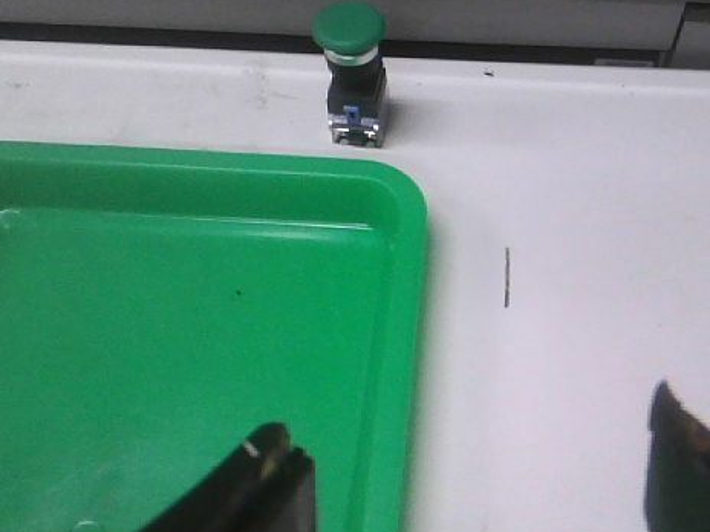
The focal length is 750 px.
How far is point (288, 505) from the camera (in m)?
0.102
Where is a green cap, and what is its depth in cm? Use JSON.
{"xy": [348, 28], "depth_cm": 38.8}
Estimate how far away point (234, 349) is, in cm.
36.3
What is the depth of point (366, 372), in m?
0.358
